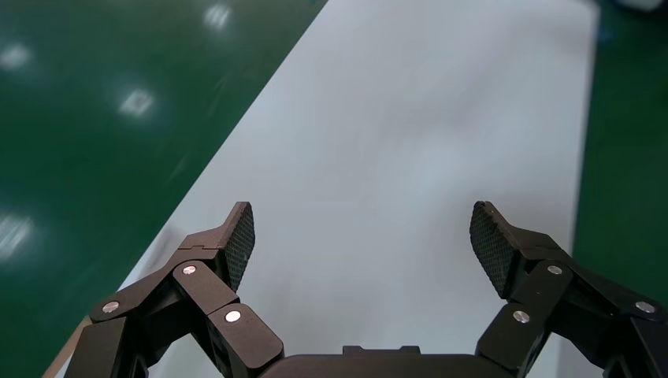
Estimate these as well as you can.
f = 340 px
Question: How much farther from the viewer is point (544, 29) than point (12, 208)?
Answer: 9.7 in

Question: how far is it point (255, 305) to point (544, 29)
Answer: 31.7 in

Question: depth check: point (350, 168) beyond point (255, 305)? Write 1 for yes and 0 for no.
Answer: 1

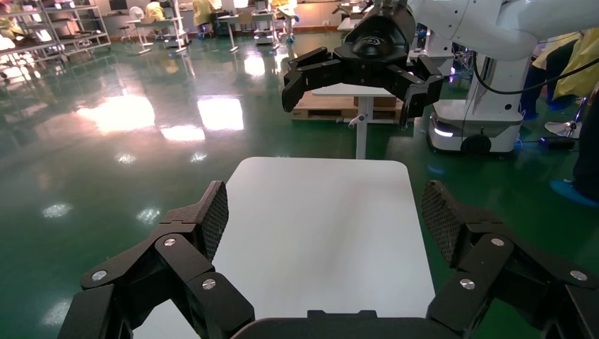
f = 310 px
Question: How much farther from the viewer is point (357, 165) than point (341, 289)?
Answer: 15.5 in

Question: how far is it point (491, 123) to point (426, 275)
Answer: 76.0 in

Question: depth check: point (491, 123) beyond point (340, 220)? Write 1 for yes and 0 for no.
Answer: 1

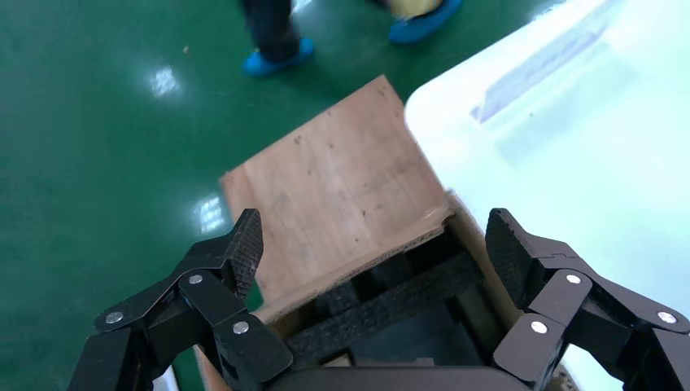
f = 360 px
Question: how far is it point (658, 17) to point (169, 203)
Answer: 30.0 in

Question: depth check: point (636, 52) beyond point (194, 127)? Write 1 for yes and 0 for no.
Answer: 0

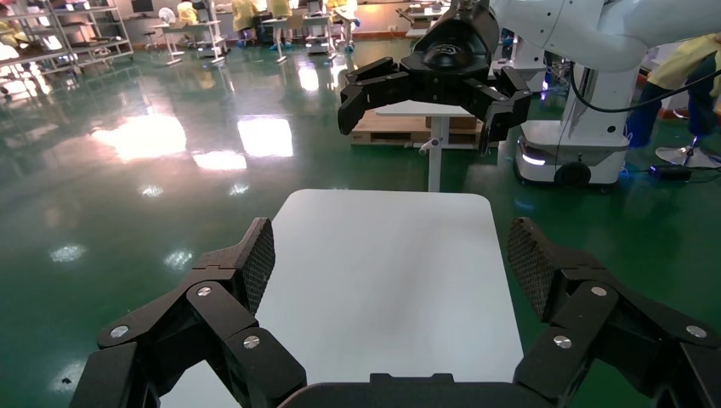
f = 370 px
Question: how far is it point (636, 376) to point (426, 227)
Answer: 32.2 in

Question: depth check: point (349, 363) beyond point (462, 25)? Write 1 for yes and 0 for no.
Answer: 1

